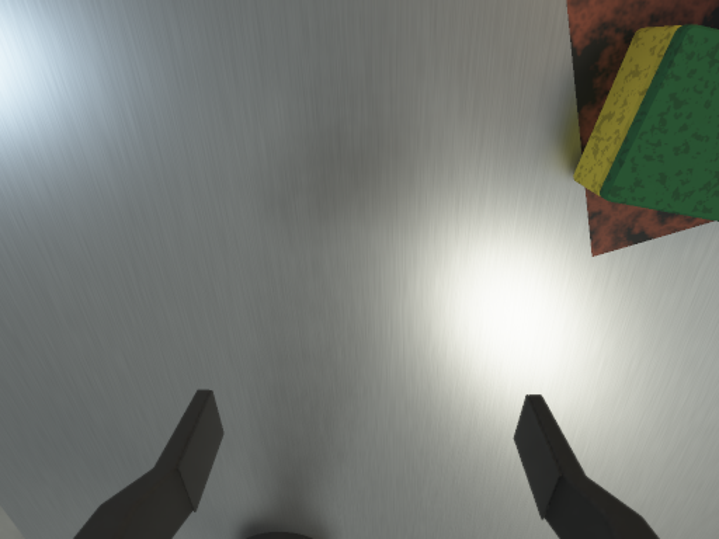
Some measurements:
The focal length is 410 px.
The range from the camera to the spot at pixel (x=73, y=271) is 0.22 m.
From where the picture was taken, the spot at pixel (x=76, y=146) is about 0.19 m away.
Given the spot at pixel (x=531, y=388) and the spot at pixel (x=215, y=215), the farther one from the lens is the spot at pixel (x=531, y=388).
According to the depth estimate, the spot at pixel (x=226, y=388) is 0.26 m from the camera.
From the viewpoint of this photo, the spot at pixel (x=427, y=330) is 0.24 m away.
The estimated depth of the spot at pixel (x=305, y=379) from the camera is 0.26 m.
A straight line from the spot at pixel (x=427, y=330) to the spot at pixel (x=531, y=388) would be 0.08 m long.
